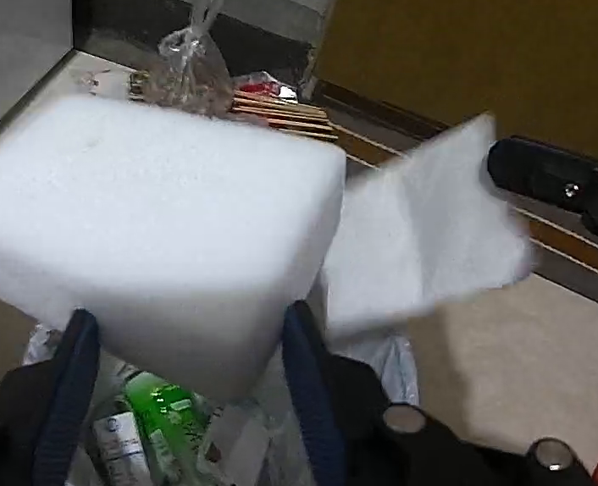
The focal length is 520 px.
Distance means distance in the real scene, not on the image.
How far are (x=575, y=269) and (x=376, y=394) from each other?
96.2 cm

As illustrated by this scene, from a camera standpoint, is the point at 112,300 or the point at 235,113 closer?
the point at 112,300

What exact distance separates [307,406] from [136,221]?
0.196ft

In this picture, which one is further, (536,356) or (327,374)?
(536,356)

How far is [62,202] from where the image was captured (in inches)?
4.86

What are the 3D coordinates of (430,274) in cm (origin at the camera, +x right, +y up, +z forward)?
(5.1, -1.3, 19.6)

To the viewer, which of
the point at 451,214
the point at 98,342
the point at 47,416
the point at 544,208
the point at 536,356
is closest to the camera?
the point at 47,416

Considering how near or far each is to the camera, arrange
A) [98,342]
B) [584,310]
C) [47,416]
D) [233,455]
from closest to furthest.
[47,416]
[98,342]
[233,455]
[584,310]

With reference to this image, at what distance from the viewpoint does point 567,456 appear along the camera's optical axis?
0.246 feet

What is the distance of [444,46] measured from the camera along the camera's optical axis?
2.431 feet

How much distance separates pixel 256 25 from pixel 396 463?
2.845ft

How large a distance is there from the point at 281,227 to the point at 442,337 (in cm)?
66.5

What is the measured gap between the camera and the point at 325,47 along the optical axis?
0.796m

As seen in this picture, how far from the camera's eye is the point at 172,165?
5.31 inches

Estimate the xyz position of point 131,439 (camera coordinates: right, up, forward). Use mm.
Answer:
(-149, -189, 449)

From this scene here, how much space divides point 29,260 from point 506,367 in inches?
29.84

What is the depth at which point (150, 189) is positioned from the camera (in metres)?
0.129

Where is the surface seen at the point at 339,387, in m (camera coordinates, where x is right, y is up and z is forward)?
(0.008, -0.027, 0.094)

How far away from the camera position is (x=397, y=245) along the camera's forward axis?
20.9 centimetres

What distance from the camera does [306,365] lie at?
106 mm

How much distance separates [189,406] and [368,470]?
457 mm

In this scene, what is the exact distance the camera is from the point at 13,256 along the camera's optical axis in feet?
0.378

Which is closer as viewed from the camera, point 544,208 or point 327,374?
point 327,374
